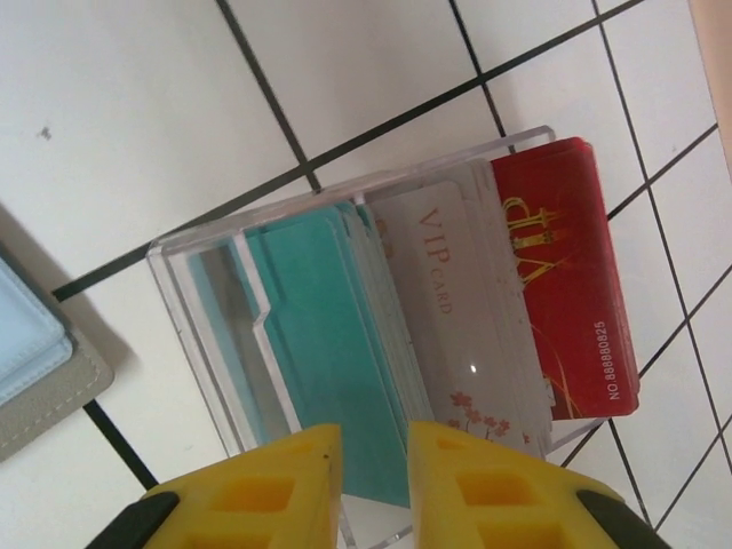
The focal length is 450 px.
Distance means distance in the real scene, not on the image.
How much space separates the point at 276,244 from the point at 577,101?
8.10 inches

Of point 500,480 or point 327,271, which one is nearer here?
point 500,480

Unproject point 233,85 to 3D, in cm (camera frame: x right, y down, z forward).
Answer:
(-4.5, -6.6, 15.3)

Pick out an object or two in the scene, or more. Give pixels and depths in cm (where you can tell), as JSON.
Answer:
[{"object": "white cards", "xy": [458, 309], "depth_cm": 12.7}, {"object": "teal cards", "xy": [325, 343], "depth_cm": 11.6}, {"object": "desk", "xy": [137, 103], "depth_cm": 13.9}, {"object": "clear box", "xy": [200, 299]}, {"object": "red card", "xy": [559, 263], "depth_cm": 13.4}]

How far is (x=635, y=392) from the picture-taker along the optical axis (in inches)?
5.67

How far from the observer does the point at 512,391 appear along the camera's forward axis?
0.432ft

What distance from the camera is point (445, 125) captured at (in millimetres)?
197

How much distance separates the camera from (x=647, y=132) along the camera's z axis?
0.273 metres

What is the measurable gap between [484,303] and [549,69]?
166 mm

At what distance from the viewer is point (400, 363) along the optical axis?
0.123 meters

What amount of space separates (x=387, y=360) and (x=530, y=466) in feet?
0.177

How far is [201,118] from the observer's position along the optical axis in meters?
0.148

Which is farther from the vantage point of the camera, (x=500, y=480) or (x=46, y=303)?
(x=46, y=303)

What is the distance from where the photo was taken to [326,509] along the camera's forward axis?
7.5cm

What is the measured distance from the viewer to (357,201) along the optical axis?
0.393 feet

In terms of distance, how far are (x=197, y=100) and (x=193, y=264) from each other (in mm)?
56

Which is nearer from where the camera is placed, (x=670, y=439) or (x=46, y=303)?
(x=46, y=303)

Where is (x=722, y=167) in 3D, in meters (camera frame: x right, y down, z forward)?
(0.255, -0.080, 0.320)
